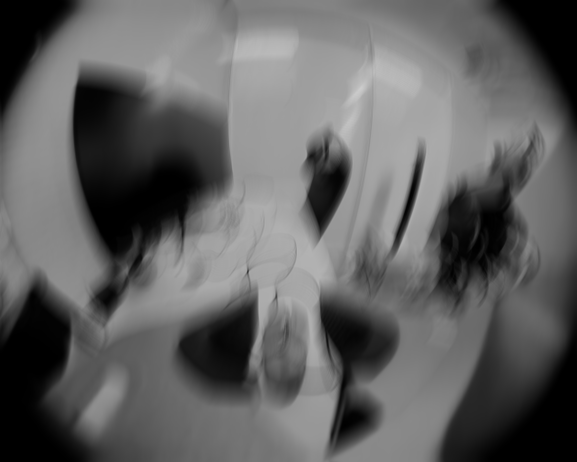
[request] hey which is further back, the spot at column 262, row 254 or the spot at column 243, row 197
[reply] the spot at column 243, row 197
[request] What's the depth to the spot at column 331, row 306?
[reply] about 0.093 metres
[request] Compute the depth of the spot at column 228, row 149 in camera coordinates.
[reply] about 0.991 metres
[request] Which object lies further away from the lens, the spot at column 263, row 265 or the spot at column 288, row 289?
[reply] the spot at column 263, row 265
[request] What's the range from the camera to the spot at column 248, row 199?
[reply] about 0.857 metres
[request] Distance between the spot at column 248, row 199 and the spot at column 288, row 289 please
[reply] about 0.714 metres
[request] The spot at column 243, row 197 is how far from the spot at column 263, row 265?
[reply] about 0.707 metres
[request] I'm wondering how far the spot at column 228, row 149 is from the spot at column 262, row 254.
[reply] about 1.052 metres
